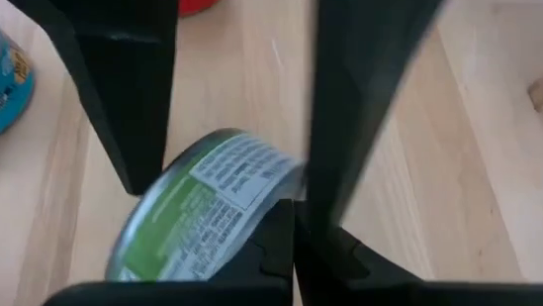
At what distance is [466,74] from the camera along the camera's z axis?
218mm

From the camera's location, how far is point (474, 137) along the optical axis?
20.0cm

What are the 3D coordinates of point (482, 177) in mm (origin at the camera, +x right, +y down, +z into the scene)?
(125, 15, 190)

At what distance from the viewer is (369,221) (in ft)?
0.578

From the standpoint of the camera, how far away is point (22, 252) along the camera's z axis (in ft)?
0.522

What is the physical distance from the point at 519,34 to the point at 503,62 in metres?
0.032

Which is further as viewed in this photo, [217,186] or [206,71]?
[206,71]

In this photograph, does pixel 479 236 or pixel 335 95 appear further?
pixel 479 236

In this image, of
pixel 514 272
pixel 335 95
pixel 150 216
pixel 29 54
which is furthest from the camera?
pixel 29 54

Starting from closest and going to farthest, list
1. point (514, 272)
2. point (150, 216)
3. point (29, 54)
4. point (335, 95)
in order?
point (335, 95)
point (150, 216)
point (514, 272)
point (29, 54)

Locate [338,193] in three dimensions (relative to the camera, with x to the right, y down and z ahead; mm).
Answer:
(14, 9, 67)

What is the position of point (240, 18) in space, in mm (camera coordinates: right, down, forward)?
(-22, -95, 226)

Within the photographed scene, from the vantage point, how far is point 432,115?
20.5 centimetres

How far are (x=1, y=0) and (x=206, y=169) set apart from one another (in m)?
0.240

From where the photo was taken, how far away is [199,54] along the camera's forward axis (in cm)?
21.2

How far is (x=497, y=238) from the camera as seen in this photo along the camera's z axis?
0.177 metres

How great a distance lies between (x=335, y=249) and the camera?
0.071 metres

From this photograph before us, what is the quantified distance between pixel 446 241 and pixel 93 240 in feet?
0.619

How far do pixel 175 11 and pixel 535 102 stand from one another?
0.747ft

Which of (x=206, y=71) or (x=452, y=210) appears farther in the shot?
(x=206, y=71)

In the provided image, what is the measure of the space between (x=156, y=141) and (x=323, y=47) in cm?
7.7

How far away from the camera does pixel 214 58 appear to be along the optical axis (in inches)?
8.33

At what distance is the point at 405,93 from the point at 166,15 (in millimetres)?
157
